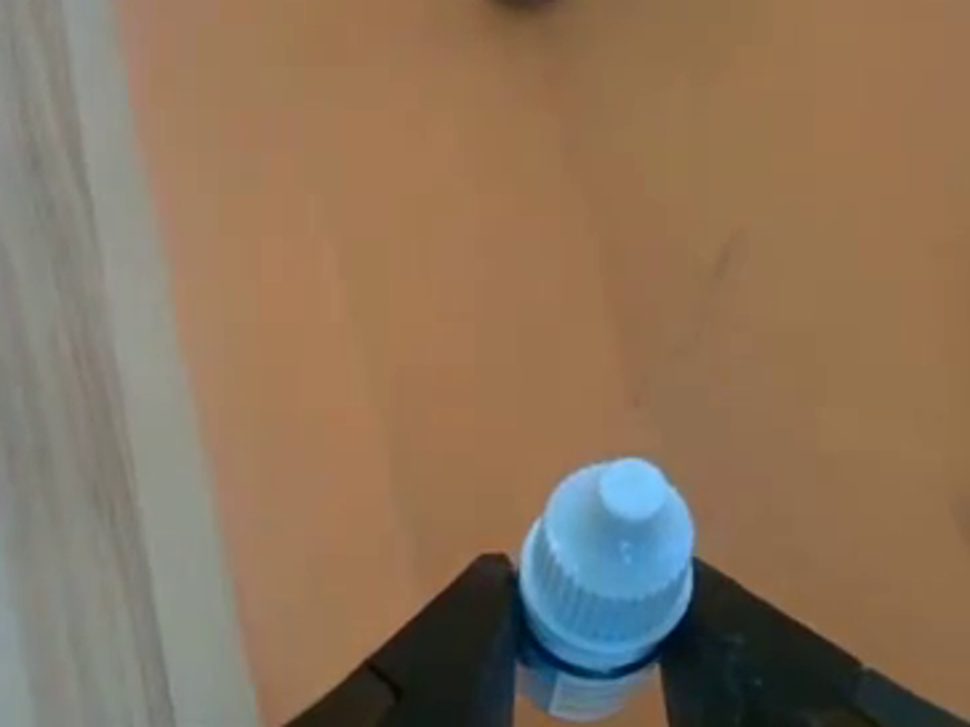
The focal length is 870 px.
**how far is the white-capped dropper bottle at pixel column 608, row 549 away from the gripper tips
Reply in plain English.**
The Euclidean distance from the gripper fingertips to the white-capped dropper bottle at pixel column 608, row 549 is 2.9 centimetres.

